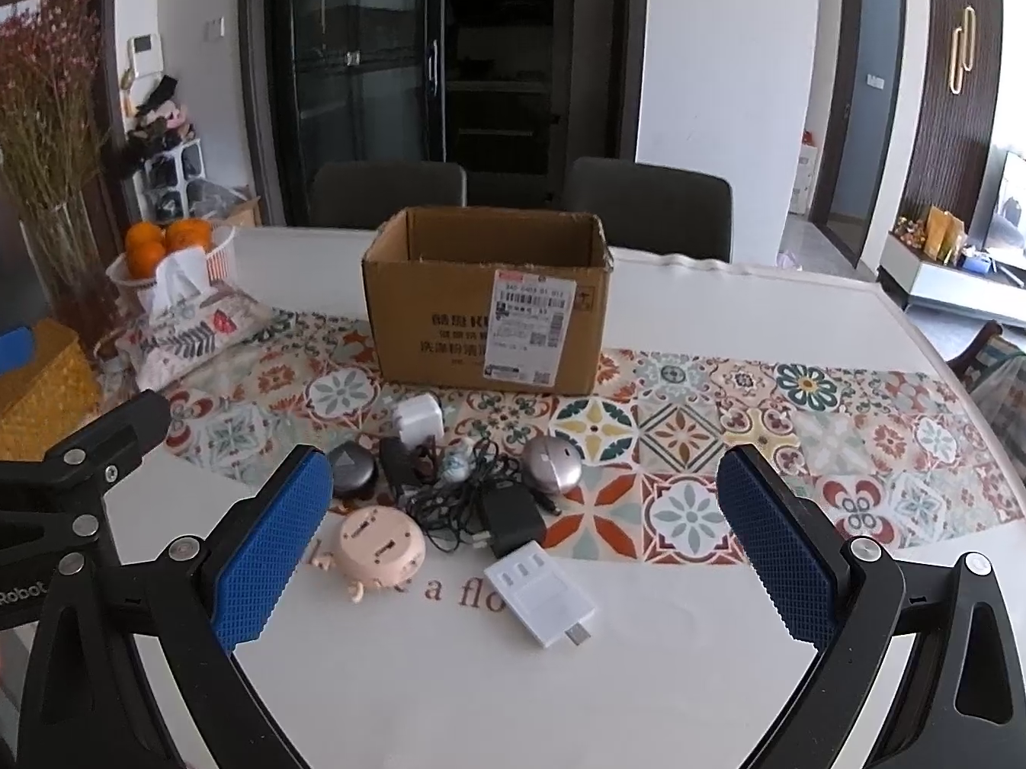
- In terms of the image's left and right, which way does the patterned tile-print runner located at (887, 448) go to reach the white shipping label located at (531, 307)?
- left
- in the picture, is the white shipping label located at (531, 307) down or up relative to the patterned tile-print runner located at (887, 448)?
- up
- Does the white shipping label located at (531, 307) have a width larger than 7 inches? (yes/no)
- no
